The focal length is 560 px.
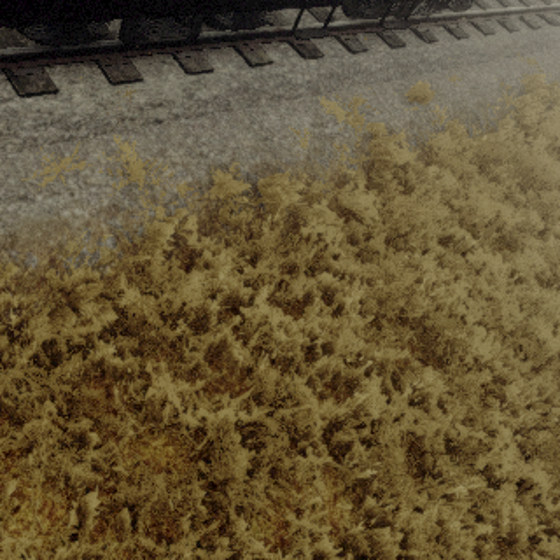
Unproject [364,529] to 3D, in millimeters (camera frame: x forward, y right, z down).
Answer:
(5166, 692, 2048)

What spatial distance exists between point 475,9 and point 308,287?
908 centimetres

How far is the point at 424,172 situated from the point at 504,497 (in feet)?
13.8

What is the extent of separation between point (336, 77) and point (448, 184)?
2.24 meters

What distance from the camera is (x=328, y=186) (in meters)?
7.10

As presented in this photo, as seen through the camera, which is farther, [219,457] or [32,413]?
[219,457]

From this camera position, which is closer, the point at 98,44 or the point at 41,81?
the point at 41,81

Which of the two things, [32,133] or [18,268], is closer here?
[18,268]

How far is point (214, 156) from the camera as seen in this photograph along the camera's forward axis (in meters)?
6.21

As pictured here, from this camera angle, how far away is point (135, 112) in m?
5.98

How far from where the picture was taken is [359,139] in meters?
7.47

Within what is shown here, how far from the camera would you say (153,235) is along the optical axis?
5507 millimetres

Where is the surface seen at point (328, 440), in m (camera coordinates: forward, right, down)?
(5.47, 0.42, 1.42)

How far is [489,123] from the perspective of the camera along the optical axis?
960 cm

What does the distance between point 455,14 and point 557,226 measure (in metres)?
4.78

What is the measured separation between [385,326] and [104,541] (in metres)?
3.31

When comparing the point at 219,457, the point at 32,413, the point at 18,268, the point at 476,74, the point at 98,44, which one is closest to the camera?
the point at 32,413

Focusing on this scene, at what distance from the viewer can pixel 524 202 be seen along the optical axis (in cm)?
870

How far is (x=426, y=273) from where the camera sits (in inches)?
269

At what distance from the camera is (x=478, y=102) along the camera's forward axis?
9.55 meters

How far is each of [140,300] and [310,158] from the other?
128 inches

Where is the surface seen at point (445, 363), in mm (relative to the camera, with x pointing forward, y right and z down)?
(6256, 1727, 826)

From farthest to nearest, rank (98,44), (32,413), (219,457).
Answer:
(98,44), (219,457), (32,413)
